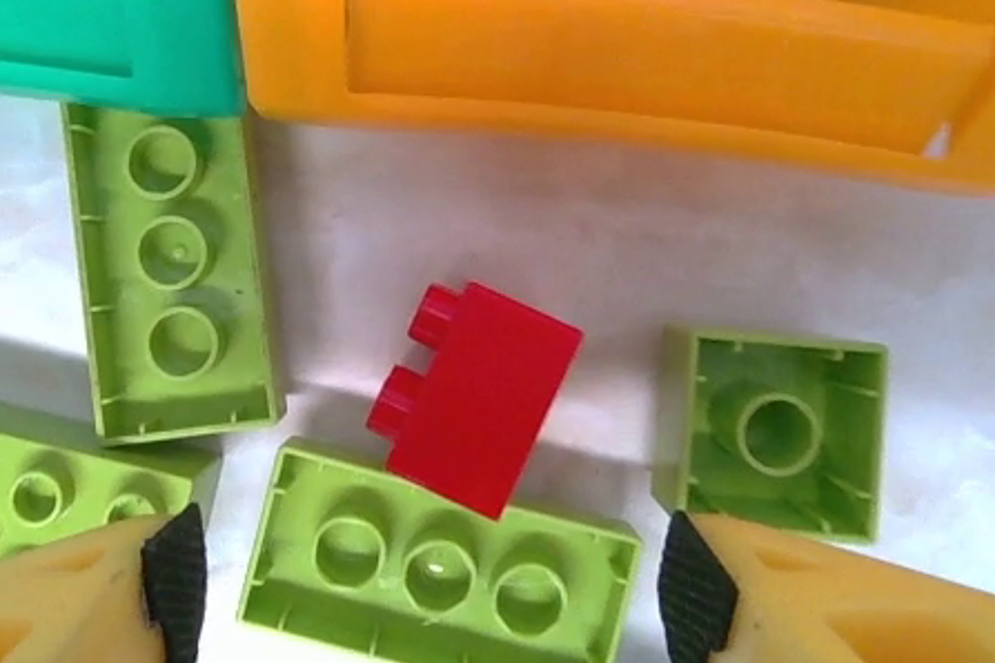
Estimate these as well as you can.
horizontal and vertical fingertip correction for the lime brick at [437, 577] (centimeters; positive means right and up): [0.2, -5.0]
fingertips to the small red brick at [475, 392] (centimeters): 4.1
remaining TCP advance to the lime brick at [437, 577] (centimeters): 4.3
